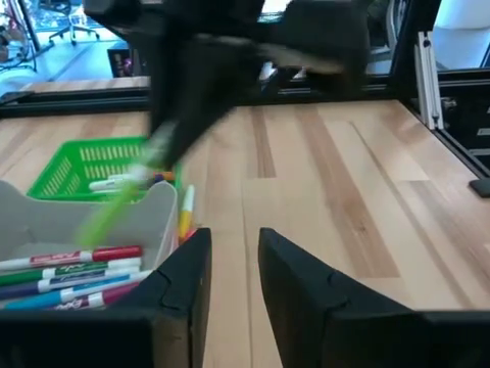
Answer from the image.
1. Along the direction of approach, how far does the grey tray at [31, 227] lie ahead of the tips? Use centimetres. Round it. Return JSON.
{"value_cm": 20}
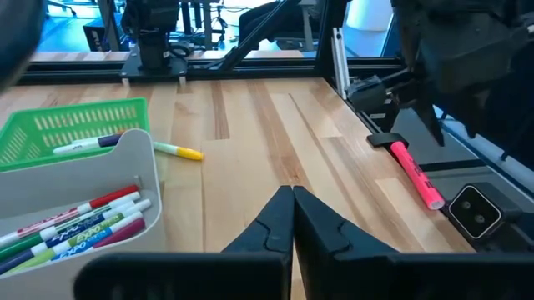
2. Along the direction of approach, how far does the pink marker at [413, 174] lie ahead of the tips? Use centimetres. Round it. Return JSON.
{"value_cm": 23}
